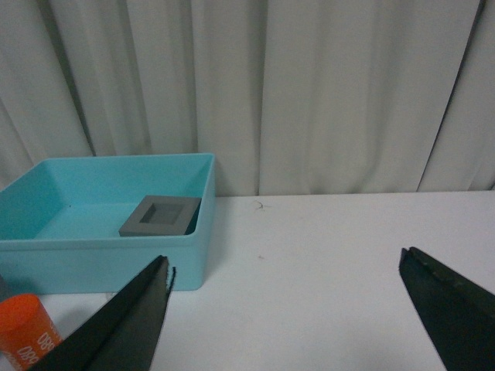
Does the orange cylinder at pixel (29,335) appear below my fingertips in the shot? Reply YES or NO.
YES.
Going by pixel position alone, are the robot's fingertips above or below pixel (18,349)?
Above.
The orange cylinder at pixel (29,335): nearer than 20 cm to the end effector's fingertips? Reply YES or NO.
NO.
